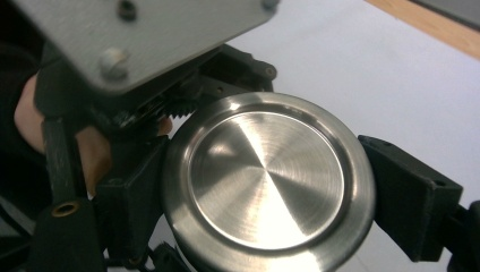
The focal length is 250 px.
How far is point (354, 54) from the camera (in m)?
0.342
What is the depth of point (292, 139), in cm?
8.2
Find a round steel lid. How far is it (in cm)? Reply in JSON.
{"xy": [268, 188], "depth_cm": 7.4}
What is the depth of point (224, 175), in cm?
7.6
